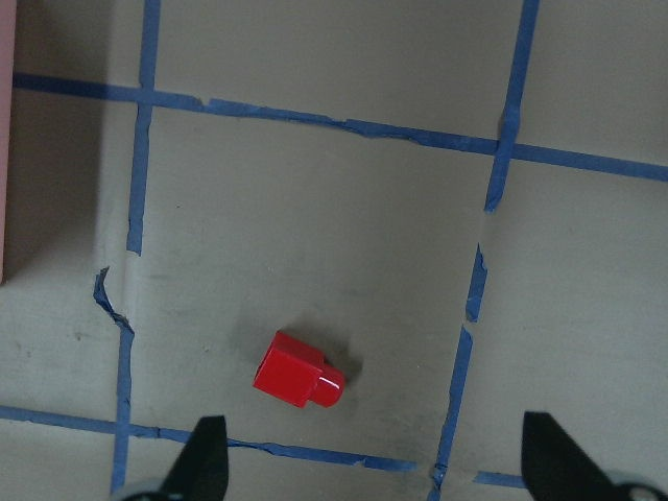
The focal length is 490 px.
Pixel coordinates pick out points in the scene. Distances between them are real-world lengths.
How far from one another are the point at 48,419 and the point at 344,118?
30.6 centimetres

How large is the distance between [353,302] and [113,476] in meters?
0.227

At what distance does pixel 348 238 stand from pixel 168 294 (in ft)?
0.431

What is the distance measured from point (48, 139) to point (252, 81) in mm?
140

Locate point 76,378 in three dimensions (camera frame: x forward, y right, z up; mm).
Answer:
(351, -188, -93)

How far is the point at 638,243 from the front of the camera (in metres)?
0.332

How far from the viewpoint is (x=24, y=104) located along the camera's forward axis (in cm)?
31.5

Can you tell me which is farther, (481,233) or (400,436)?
(400,436)

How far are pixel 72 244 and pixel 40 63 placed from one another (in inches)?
4.68

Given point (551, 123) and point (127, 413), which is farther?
point (127, 413)

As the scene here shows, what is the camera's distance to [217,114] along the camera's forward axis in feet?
1.036

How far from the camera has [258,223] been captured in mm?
329

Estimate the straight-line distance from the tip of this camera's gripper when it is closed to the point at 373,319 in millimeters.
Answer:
182

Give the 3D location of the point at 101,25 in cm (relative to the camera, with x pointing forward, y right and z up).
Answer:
(30.6, -14.8, 14.2)

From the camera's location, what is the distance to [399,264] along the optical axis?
334mm

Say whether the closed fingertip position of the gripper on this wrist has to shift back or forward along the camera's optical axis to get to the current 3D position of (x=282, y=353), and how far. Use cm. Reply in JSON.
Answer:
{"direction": "forward", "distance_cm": 15.4}

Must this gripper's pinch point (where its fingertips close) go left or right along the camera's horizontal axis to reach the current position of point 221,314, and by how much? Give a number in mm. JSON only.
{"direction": "left", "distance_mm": 92}

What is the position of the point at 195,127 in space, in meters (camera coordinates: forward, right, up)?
(0.317, -0.092, 0.080)

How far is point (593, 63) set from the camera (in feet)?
1.015

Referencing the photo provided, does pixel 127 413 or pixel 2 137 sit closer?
pixel 2 137

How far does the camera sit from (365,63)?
0.310 meters

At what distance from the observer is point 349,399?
35.3 centimetres

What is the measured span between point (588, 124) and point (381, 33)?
14.7 centimetres

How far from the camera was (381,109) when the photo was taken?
0.315 meters

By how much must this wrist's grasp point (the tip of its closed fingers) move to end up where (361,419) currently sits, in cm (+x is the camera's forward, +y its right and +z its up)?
(19.6, 0.7, -6.6)
